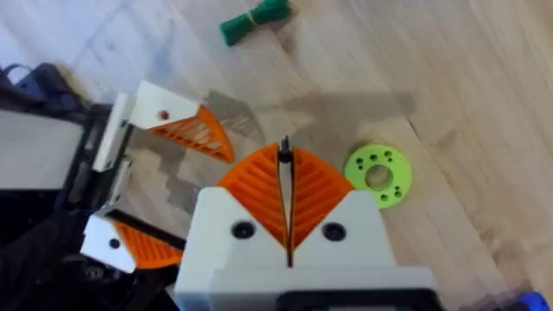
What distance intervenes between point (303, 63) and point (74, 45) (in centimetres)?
33.4

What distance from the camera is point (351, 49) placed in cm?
42.3

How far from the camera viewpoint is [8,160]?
0.23 m

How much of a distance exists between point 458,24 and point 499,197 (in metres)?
0.24

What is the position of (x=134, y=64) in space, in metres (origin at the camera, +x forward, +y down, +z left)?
(0.454, -0.125, 0.210)

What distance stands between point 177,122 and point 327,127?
8.89 inches

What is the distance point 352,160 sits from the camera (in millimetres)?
426

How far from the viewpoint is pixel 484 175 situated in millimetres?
433

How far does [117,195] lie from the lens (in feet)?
1.02

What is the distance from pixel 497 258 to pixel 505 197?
91 millimetres

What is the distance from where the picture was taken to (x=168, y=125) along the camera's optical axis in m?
0.28

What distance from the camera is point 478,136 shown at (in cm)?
42.6

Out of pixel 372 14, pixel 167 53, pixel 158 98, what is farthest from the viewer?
pixel 167 53

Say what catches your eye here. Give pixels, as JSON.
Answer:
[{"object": "thin dark pin", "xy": [283, 149]}]

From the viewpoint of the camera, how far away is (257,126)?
0.45 metres

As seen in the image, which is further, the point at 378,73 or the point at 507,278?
the point at 507,278

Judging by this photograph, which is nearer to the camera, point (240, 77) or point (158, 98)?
point (158, 98)

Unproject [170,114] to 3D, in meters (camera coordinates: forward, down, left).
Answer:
(0.274, -0.032, 0.095)
